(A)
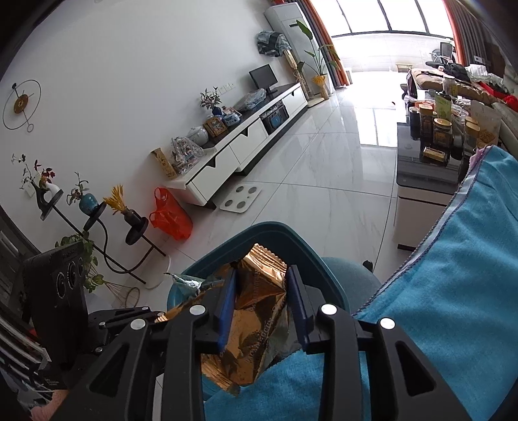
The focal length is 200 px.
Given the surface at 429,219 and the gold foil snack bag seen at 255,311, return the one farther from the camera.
surface at 429,219
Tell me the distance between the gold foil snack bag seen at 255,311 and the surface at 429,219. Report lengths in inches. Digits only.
28.1
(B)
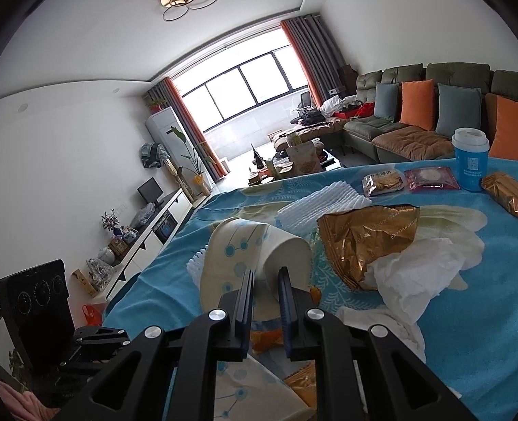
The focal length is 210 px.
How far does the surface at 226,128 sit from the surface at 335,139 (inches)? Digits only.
119.6
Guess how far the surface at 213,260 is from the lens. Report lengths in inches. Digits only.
5.6
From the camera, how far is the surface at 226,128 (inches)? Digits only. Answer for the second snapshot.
176.5
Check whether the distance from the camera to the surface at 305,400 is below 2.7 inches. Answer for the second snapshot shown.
no
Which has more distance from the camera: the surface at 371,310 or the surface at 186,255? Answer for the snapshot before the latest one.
surface at 186,255
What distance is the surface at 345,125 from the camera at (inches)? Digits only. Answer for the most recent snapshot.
75.0
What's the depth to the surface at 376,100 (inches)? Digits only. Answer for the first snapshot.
71.5
